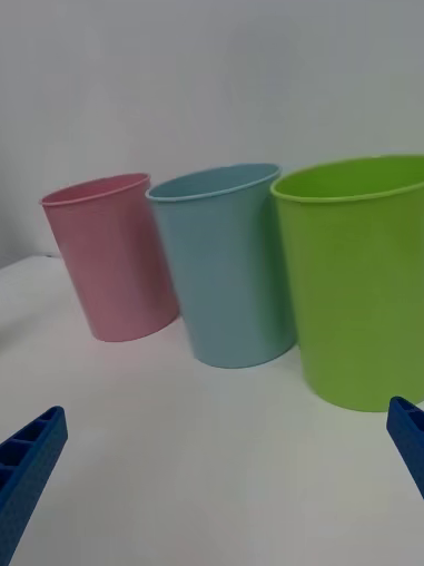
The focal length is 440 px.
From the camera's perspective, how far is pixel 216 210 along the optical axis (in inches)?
17.37

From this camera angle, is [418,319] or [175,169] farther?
[175,169]

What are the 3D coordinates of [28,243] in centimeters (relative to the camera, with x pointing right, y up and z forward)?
(-46.6, 10.0, 112.3)

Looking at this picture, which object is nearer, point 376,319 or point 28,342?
point 376,319

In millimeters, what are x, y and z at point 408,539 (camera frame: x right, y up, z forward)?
(144, -188, 309)

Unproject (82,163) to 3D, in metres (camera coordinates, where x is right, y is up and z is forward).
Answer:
(-0.245, 0.227, 0.841)

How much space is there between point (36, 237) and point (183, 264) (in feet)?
2.396

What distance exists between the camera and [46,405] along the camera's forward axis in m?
0.553

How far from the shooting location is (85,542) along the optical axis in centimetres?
37.1

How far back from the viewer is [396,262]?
1.139 feet

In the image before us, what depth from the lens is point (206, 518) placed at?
36.4 cm

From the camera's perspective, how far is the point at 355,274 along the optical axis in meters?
0.360

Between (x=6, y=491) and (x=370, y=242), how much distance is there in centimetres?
30.1

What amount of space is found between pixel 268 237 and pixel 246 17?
274 mm

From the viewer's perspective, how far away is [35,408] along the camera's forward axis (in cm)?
55.6

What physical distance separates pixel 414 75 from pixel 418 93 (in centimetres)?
1.8

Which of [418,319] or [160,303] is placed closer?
[418,319]

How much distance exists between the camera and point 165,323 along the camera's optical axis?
0.684m

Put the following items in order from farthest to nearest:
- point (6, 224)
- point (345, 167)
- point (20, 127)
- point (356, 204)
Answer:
point (6, 224) → point (20, 127) → point (345, 167) → point (356, 204)

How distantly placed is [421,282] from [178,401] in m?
0.294

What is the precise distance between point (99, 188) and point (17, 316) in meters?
0.298

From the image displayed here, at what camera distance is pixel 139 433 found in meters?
0.472

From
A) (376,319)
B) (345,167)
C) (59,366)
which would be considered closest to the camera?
(376,319)
